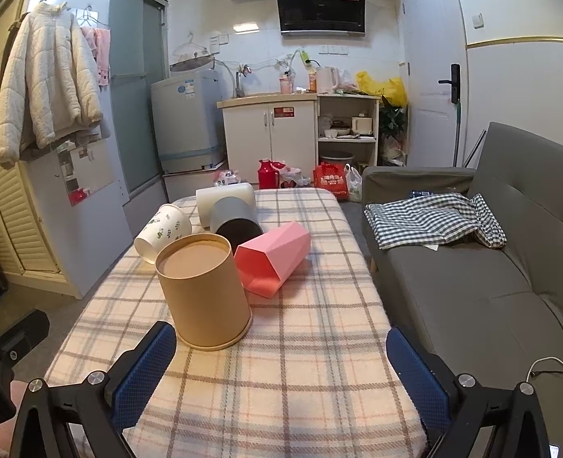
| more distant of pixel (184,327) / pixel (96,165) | pixel (96,165) |
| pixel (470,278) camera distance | 555 mm |
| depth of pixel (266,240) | 287 mm |
